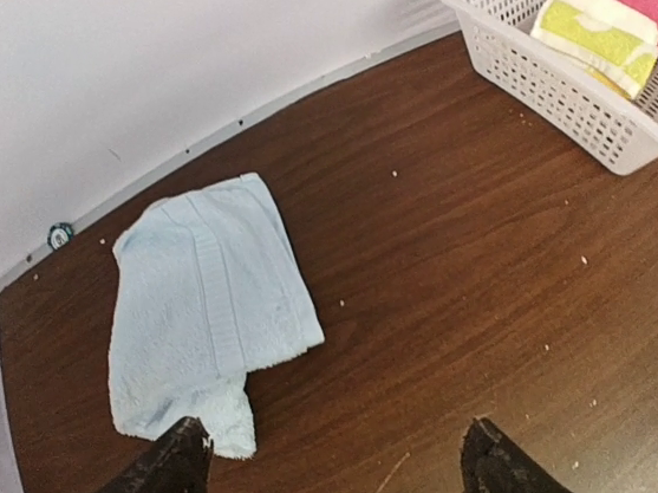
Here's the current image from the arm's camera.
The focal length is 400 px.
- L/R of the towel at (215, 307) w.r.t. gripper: left
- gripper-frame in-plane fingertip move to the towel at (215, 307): 8.8 cm left / 8.0 cm down
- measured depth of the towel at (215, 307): 28.6 cm
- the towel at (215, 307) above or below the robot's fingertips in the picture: above
